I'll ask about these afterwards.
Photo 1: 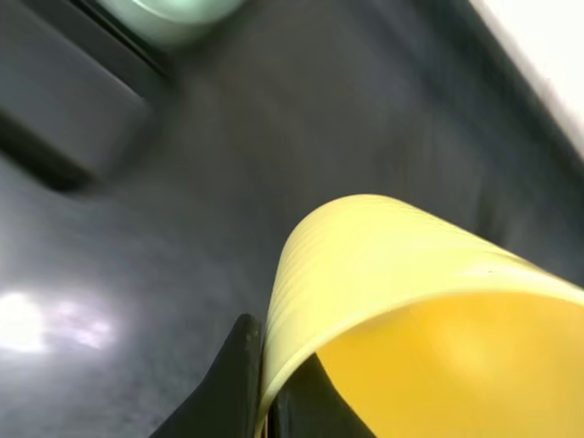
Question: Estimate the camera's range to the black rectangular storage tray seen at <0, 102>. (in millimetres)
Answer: About 223 mm

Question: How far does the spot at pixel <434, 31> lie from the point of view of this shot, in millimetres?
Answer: About 351 mm

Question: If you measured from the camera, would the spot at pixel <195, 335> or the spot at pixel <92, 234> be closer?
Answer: The spot at pixel <92, 234>

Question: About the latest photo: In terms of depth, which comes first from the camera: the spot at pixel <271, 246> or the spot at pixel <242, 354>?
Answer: The spot at pixel <242, 354>

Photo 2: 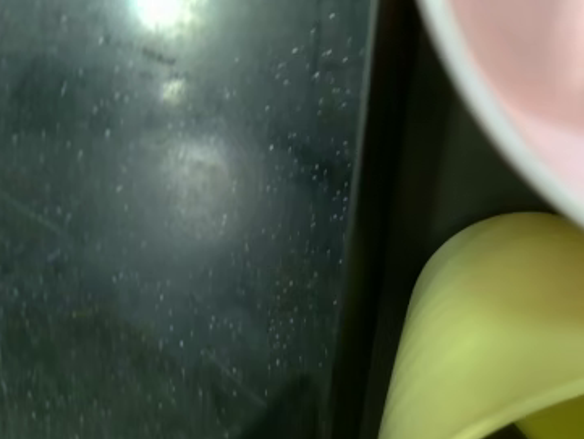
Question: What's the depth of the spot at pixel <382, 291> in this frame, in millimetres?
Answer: About 142 mm

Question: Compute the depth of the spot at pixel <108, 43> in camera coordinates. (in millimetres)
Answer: About 137 mm

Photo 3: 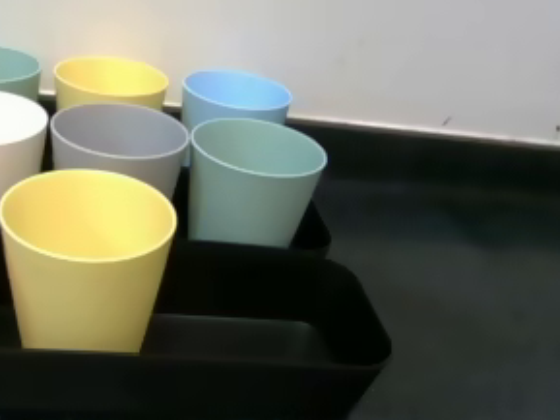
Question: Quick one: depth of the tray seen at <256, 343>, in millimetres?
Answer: About 354 mm

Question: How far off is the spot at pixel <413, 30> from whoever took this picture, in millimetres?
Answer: About 548 mm

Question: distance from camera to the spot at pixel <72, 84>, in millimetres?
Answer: About 421 mm

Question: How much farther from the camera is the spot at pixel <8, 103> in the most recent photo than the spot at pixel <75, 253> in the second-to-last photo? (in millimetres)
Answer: 201 mm

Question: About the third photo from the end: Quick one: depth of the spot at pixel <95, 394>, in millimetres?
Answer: About 263 mm

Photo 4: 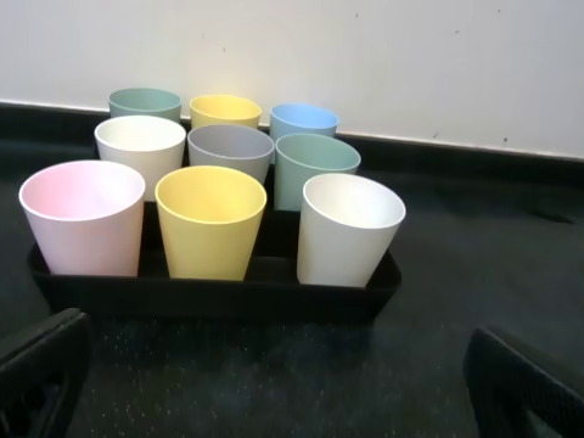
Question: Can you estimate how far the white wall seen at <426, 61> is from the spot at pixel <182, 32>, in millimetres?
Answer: About 311 mm

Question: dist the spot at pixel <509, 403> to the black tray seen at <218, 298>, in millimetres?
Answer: About 220 mm

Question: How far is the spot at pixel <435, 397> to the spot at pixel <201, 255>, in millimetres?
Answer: About 188 mm

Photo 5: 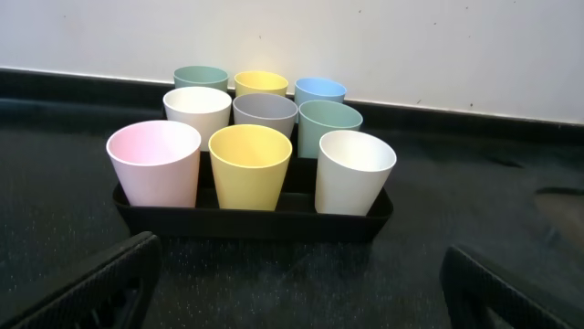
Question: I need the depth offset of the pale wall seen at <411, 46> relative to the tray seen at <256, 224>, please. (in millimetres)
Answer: About 209 mm

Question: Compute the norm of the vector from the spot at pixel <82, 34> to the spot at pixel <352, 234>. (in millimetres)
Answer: About 516 mm

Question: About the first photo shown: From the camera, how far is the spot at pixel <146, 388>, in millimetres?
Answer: About 279 mm

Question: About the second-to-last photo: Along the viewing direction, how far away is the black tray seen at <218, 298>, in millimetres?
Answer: About 281 mm

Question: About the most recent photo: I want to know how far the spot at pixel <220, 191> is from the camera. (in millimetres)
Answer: About 283 mm

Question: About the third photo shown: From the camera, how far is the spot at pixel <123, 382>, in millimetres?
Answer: About 273 mm

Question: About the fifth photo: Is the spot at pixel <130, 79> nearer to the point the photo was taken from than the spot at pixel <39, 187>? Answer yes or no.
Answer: No

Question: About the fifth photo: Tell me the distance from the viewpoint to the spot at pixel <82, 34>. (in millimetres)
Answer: About 473 mm

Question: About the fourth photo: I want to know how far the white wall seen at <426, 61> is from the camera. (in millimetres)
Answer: About 518 mm

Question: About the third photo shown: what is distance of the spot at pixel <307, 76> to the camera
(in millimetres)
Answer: About 555 mm

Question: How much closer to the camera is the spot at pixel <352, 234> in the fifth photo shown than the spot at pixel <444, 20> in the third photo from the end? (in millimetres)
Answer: 244 mm

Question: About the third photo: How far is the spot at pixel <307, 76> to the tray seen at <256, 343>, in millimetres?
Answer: About 277 mm

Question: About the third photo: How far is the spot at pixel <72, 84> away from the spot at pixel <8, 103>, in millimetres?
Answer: About 70 mm

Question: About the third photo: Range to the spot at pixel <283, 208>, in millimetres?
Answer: About 365 mm

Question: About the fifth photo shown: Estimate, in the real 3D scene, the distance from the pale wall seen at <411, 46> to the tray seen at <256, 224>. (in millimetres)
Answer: About 409 mm

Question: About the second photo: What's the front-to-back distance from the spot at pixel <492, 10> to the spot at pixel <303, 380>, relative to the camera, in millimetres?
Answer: About 46 mm

